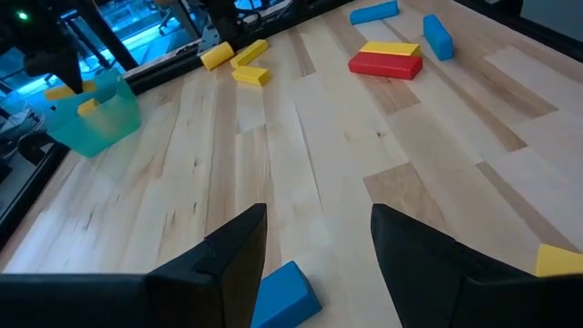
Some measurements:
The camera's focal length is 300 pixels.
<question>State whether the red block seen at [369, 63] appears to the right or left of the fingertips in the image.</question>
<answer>right</answer>
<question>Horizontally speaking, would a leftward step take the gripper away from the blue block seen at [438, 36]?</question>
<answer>Yes</answer>
